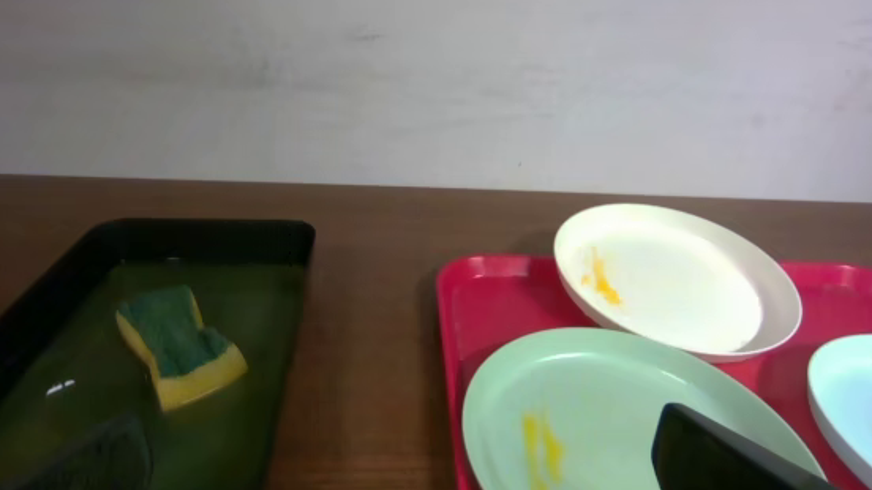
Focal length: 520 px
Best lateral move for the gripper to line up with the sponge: left.
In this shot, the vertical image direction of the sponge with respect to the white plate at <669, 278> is down.
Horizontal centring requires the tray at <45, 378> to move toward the right.
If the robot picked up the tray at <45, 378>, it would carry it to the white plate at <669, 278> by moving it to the right in the frame.
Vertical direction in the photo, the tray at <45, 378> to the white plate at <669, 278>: up.
